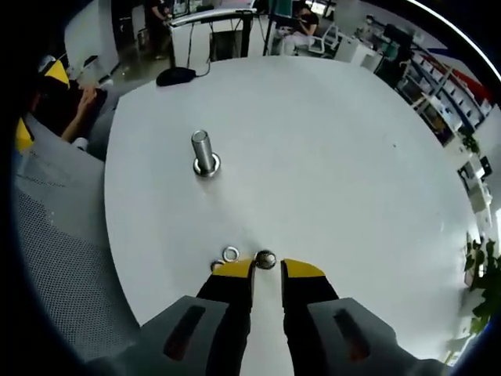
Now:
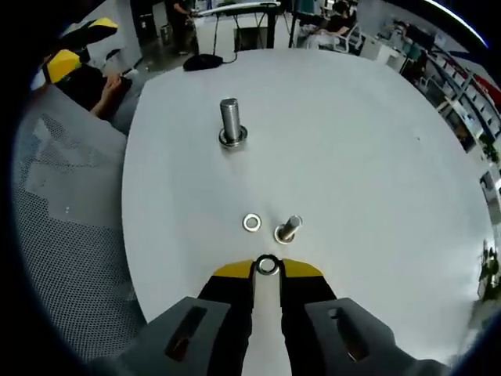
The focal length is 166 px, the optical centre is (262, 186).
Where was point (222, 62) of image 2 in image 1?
[195, 75]
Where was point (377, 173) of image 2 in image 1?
[352, 190]
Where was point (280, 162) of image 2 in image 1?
[255, 190]
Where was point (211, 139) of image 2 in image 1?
[186, 167]
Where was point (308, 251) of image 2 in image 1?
hidden
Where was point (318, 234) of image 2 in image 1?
[294, 258]
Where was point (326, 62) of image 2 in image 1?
[301, 70]
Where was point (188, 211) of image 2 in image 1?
[171, 243]
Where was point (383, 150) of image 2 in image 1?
[358, 164]
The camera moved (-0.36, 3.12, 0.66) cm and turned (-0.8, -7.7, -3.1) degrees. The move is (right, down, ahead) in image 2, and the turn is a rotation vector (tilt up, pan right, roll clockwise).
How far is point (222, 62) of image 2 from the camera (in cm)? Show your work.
In image 1: (195, 75)
Lens distortion: too large to triangulate
Estimated depth ≈ 33.4 cm
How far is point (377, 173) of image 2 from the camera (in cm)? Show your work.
In image 1: (352, 190)
Lens distortion: too large to triangulate
Estimated depth ≈ 20.2 cm
